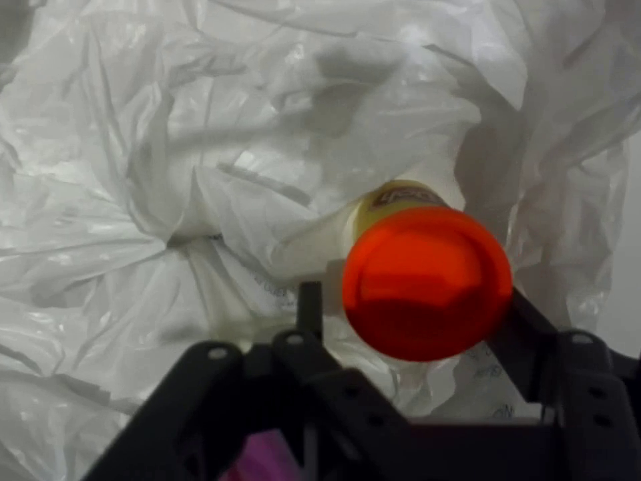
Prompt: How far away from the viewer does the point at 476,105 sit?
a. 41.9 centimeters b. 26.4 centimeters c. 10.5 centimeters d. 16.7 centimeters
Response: d.

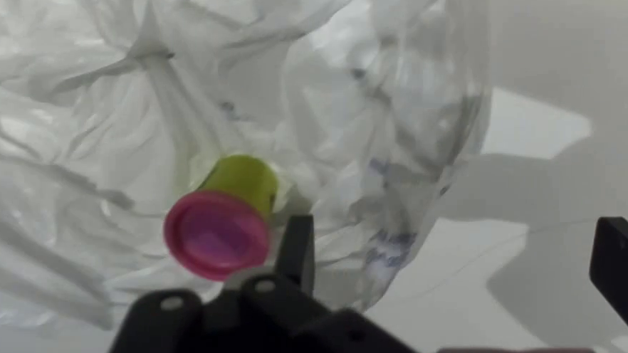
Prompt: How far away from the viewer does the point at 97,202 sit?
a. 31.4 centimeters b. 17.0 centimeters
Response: a.

